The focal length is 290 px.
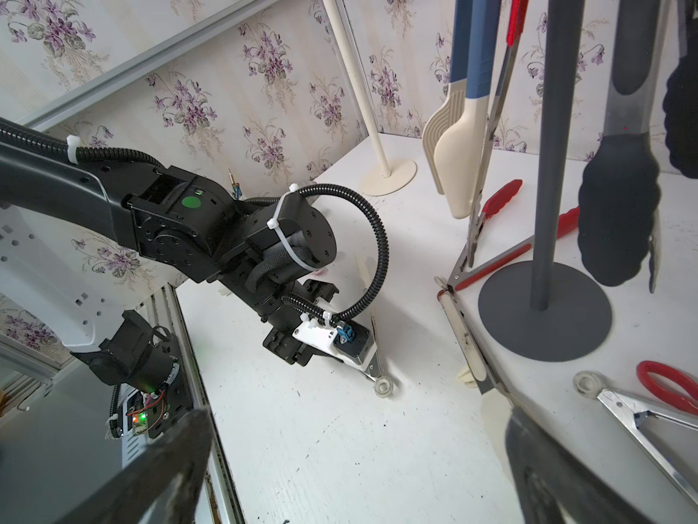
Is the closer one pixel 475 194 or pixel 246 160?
pixel 475 194

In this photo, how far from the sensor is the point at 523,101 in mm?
578

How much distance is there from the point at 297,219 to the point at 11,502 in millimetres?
673

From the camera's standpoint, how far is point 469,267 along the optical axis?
446mm

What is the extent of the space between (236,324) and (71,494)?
31.7 centimetres

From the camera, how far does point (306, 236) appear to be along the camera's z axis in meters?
0.267

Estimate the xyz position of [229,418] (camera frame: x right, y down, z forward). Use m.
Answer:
(-0.174, 0.214, 0.432)

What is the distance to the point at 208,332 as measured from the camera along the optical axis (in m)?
0.582

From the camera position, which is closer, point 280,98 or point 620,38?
point 620,38

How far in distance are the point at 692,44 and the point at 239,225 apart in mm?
339

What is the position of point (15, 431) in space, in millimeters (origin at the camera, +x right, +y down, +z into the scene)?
(-674, 319, 603)

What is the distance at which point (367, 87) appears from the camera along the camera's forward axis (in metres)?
0.861

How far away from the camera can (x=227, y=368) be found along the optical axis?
500mm

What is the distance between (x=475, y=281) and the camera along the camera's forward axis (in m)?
0.427

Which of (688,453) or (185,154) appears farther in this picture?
(185,154)

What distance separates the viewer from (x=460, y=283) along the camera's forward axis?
424 mm

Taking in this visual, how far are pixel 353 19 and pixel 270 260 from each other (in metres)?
0.758

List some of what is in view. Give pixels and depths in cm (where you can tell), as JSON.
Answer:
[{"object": "dark grey rack", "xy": [549, 181], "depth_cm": 24.9}, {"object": "cream ring", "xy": [383, 387]}]
